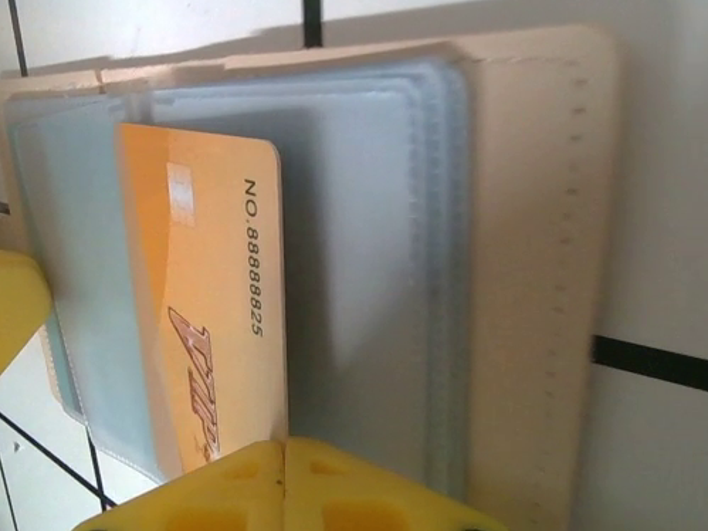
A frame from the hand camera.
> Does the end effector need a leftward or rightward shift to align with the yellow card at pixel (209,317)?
Left
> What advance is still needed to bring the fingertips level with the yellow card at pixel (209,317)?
20 mm
